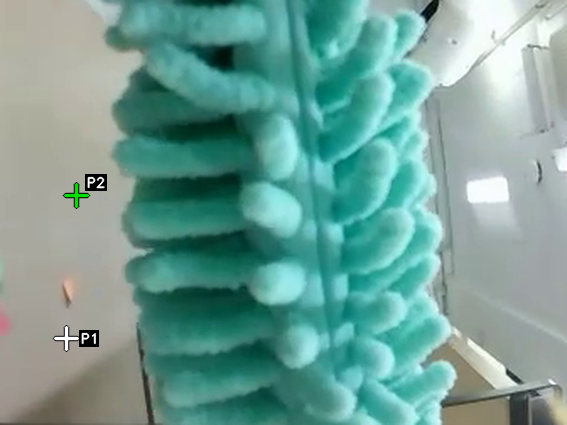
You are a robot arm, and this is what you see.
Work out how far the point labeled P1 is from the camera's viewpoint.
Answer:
51.2cm.
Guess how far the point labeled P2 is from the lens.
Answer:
57.4cm.
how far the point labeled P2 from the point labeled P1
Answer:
14.4cm.
